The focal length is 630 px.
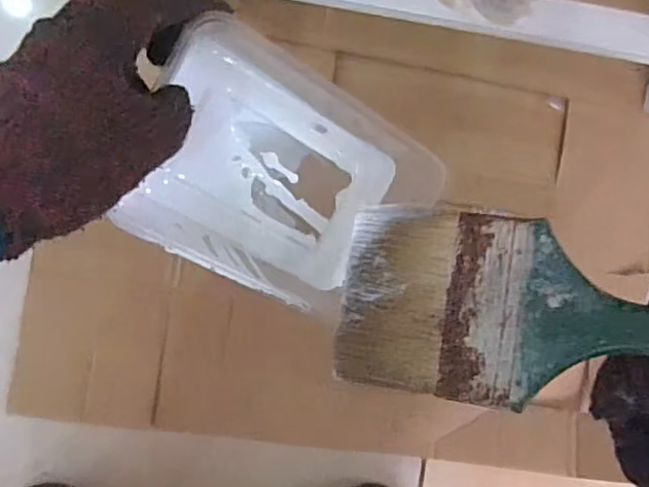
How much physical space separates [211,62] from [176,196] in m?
0.08

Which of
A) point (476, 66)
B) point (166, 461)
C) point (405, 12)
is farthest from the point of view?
point (476, 66)

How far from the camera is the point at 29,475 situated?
514mm

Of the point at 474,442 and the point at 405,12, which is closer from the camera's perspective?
the point at 405,12

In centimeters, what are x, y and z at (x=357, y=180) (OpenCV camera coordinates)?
(2.1, -4.0, 40.7)

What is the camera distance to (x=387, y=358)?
0.32 metres

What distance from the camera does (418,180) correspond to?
389 mm

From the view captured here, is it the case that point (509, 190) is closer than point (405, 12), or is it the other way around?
point (405, 12)

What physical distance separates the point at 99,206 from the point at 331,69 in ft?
1.12

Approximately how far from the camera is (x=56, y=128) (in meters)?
0.24

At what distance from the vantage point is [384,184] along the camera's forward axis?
40.8cm

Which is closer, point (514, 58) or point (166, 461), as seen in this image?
point (166, 461)

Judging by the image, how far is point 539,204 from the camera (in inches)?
23.23

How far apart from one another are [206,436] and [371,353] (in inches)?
11.00

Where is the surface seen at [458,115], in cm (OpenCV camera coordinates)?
(12.4, -11.8, 58.8)

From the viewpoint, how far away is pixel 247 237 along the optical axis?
38.7 centimetres

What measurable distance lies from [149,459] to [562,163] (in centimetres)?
46.3

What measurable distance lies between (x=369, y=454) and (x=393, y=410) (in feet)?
0.15

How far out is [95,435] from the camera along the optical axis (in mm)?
522

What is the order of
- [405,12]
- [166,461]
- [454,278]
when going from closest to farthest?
[454,278] < [405,12] < [166,461]

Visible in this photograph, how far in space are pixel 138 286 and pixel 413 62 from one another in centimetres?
31.8

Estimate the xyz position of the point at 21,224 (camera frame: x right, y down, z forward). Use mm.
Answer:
(-118, -7, 242)

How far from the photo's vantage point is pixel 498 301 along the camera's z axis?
318 millimetres
